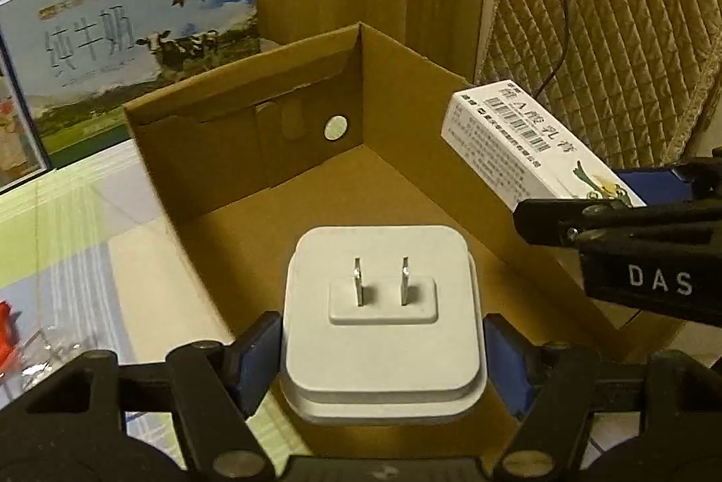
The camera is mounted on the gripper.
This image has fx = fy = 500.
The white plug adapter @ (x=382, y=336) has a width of 2in.
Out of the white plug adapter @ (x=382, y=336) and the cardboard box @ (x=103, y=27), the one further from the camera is the cardboard box.
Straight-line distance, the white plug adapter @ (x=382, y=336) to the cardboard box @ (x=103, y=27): 18in.
